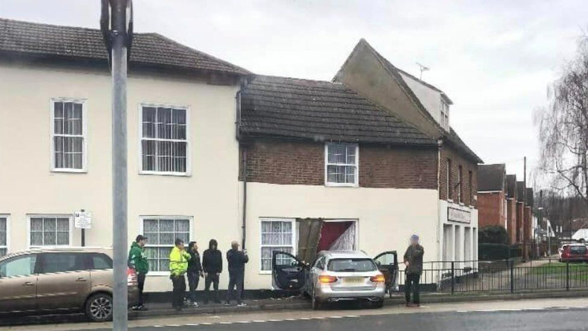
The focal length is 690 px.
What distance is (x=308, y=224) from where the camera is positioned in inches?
817

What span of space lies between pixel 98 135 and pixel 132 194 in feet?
5.92

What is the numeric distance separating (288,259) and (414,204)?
4.90 metres

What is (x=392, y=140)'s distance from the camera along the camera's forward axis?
71.6ft

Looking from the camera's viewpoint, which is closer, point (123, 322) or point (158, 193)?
point (123, 322)

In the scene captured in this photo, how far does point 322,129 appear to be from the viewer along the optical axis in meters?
21.3

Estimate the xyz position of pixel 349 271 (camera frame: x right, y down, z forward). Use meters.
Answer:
(1.32, 2.51, 16.41)

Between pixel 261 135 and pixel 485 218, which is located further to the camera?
pixel 485 218

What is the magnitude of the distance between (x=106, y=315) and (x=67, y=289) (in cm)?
99

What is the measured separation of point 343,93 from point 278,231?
5974 mm

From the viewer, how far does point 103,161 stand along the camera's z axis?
18.4 metres

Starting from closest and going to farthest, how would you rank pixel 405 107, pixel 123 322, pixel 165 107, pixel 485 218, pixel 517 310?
pixel 123 322 < pixel 517 310 < pixel 165 107 < pixel 405 107 < pixel 485 218

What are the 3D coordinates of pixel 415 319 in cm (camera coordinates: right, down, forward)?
(250, 316, 1416)

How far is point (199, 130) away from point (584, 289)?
12579 mm

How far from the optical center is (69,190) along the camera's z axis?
59.3ft

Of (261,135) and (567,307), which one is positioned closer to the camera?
(567,307)

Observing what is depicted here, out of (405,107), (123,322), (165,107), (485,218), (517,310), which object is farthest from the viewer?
(485,218)

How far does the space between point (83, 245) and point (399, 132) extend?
10.3m

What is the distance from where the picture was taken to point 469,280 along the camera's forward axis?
21797 millimetres

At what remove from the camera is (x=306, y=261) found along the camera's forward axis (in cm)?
2091

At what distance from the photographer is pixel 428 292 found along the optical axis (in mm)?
21047

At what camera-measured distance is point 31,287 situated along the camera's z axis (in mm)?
14344

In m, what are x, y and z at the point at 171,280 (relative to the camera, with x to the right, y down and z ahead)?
(-3.08, 2.88, 17.41)
